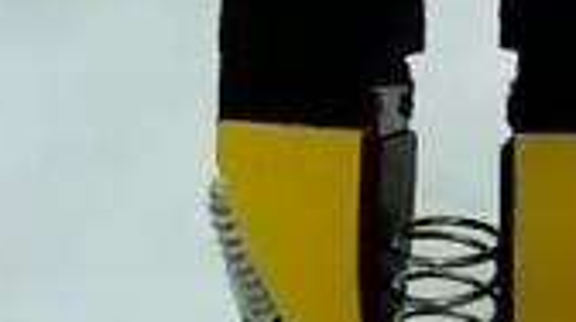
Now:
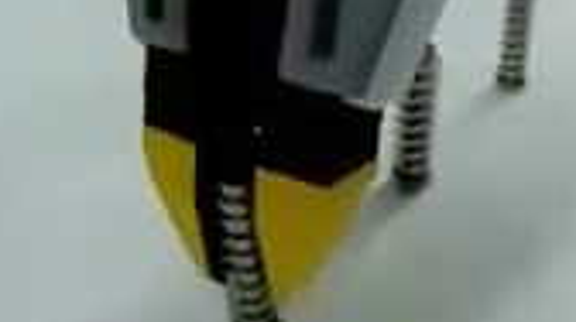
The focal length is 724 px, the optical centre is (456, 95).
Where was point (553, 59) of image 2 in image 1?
hidden
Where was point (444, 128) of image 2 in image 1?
hidden
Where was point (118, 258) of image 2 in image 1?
out of view
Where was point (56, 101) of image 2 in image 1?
out of view
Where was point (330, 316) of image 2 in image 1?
out of view
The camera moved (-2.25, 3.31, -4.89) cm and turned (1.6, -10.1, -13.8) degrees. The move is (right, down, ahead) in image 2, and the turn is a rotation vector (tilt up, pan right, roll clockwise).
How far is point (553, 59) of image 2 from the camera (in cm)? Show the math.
In image 1: hidden, so can't triangulate
Depth ~ 39.6 cm
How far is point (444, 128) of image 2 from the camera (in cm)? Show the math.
In image 1: hidden, so can't triangulate
Depth ~ 32.2 cm
